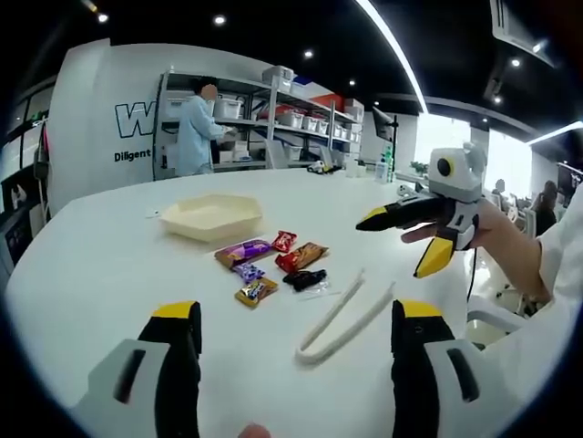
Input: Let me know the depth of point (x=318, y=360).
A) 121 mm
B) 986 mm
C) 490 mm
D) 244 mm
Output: A
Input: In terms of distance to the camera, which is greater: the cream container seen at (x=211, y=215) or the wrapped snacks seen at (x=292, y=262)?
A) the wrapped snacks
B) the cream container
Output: B
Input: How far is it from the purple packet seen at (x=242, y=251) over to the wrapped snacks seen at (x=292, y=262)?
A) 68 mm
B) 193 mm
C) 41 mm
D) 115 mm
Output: A
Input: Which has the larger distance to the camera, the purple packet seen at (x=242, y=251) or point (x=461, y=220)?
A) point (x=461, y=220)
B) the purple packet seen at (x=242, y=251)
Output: B
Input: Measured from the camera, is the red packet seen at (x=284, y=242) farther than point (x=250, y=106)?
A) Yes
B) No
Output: B
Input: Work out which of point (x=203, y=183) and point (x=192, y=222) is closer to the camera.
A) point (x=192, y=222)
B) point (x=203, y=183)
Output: A
